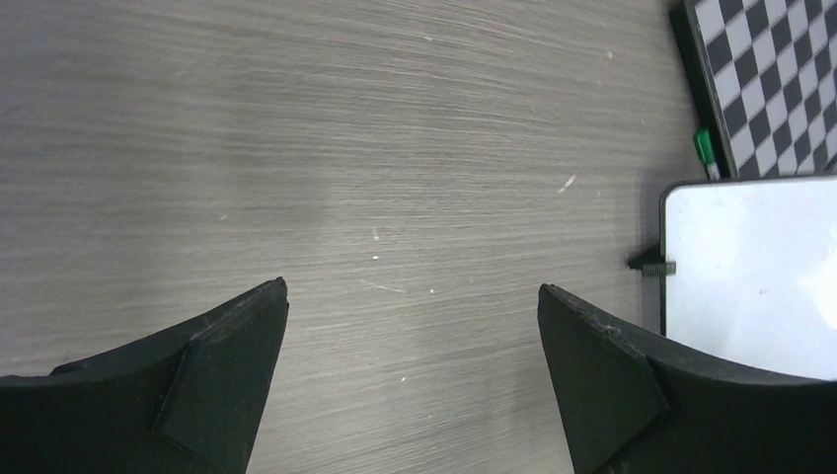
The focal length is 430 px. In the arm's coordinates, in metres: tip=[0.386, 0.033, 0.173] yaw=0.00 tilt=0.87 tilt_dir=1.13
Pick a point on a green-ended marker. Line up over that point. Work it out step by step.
Green-ended marker: pixel (702, 135)
Spot straight below the gripper: (310, 244)
Offset right in the picture ≈ 0.414 m
Offset up in the picture ≈ 0.096 m
Picture right, in the arm's axes = (cos(yaw), sin(yaw)) = (cos(0.00), sin(0.00)) = (1.000, 0.000)
Picture up, in the arm's axes = (-sin(yaw), cos(yaw)) = (0.000, 1.000)
Move = offset right · picture right + offset up · picture up = 0.414 · (1.000, 0.000) + 0.096 · (0.000, 1.000) = (0.414, 0.096) m
Target = tip + move = (0.386, 0.033) + (0.414, 0.096) = (0.800, 0.129) m
Distance to move = √(0.414² + 0.096²) = 0.425 m
Already lined up (within 0.02 m)? 0.425 ≥ 0.02, so no
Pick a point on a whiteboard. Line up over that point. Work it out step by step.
Whiteboard: pixel (748, 229)
Spot straight below the gripper: (310, 244)
Offset right in the picture ≈ 0.378 m
Offset up in the picture ≈ 0.001 m
Picture right, in the arm's axes = (cos(yaw), sin(yaw)) = (cos(0.00), sin(0.00)) = (1.000, 0.000)
Picture up, in the arm's axes = (-sin(yaw), cos(yaw)) = (0.000, 1.000)
Move = offset right · picture right + offset up · picture up = 0.378 · (1.000, 0.000) + 0.001 · (0.000, 1.000) = (0.378, 0.001) m
Target = tip + move = (0.386, 0.033) + (0.378, 0.001) = (0.764, 0.034) m
Distance to move = √(0.378² + 0.001²) = 0.378 m
Already lined up (within 0.02 m)? 0.378 ≥ 0.02, so no
